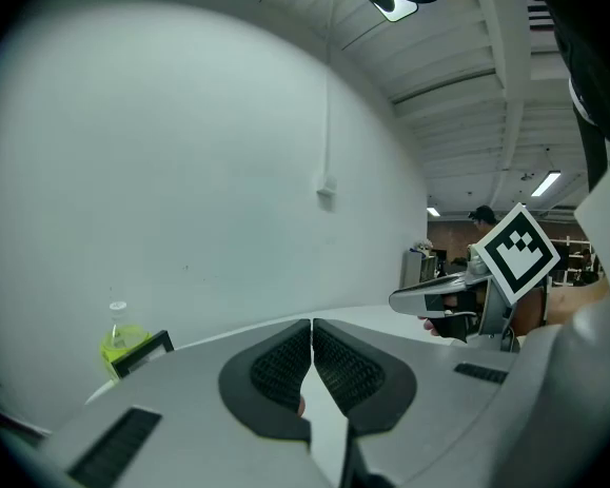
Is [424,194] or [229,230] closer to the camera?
[229,230]

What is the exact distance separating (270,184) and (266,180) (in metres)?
0.023

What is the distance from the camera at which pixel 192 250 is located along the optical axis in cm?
44.4

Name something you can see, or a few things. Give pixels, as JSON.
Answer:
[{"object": "yellow-green bottle", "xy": [121, 339]}]

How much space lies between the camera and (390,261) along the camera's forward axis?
46.50 inches

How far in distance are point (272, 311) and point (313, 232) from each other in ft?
1.250

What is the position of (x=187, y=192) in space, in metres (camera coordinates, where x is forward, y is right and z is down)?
(0.422, -0.369, -0.160)

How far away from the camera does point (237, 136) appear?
0.493 m

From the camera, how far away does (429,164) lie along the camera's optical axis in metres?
2.186

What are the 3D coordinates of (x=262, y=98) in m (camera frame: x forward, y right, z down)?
(0.523, -0.184, -0.615)

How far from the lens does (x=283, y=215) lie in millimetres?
624

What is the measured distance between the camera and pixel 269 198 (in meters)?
0.585

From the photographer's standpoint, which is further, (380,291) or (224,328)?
(380,291)

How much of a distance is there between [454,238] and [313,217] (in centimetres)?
637.8

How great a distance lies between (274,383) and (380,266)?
1.174 metres

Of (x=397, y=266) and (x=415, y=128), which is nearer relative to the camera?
(x=397, y=266)

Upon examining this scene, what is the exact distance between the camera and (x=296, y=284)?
2.204 ft

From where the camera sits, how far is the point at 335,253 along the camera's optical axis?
2.635ft
